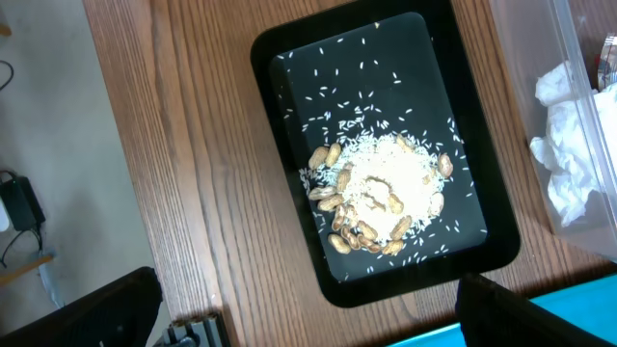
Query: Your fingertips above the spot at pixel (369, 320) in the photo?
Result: yes
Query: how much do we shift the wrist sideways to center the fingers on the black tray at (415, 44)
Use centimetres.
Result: right: 11 cm
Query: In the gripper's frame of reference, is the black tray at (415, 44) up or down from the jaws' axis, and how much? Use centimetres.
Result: up: 5 cm
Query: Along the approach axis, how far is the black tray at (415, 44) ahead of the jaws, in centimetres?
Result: 27 cm
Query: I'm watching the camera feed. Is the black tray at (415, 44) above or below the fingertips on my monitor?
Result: above
